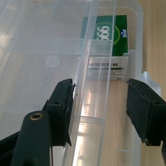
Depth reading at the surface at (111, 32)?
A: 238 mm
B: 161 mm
A

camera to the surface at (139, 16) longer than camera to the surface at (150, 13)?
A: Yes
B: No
B

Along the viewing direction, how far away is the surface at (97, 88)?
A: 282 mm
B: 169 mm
A

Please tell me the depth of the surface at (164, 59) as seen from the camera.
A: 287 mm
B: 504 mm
A

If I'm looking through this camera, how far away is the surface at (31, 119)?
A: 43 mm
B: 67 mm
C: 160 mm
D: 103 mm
B

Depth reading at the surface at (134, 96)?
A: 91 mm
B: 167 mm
A

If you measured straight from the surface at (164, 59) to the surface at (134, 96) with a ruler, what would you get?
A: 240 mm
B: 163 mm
A

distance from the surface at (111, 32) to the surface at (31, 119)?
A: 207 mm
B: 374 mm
A

